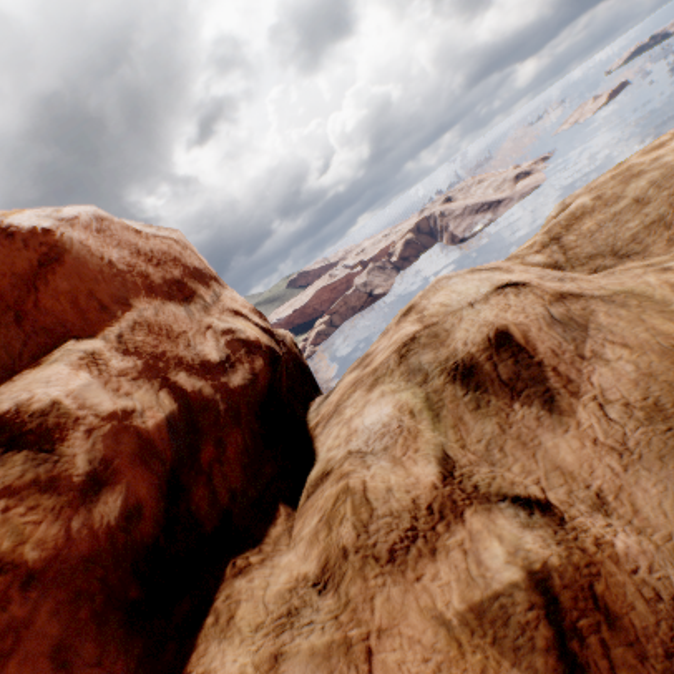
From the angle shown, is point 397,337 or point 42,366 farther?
point 397,337

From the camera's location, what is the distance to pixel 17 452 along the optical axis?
113 inches

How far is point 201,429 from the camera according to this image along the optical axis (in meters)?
4.01

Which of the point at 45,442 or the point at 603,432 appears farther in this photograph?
the point at 603,432

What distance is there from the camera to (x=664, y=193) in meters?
6.59

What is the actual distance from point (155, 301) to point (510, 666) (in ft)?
12.7

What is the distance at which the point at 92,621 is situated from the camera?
248 centimetres

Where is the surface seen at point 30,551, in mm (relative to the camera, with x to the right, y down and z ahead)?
(-1542, 1082, 2531)

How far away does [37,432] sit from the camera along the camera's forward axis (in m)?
3.01

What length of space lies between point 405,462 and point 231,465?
133 cm

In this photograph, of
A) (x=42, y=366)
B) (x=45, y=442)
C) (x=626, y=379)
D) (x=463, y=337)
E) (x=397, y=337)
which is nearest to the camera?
(x=45, y=442)

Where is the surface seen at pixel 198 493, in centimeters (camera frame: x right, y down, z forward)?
(-99, 111, 366)

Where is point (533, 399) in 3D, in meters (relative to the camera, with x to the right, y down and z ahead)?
(1.52, 0.50, 4.30)

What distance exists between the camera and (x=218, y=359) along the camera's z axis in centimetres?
471

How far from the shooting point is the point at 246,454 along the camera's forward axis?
4235 millimetres

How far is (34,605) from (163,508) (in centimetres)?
100

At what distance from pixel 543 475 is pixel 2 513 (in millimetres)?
3403

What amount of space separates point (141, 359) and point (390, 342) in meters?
2.78

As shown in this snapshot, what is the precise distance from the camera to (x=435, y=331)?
545 cm

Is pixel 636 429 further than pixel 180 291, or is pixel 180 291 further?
pixel 180 291

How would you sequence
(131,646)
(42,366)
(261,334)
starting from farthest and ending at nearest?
(261,334), (42,366), (131,646)

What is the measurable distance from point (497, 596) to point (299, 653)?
1.13 metres

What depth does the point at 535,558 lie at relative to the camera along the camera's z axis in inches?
122
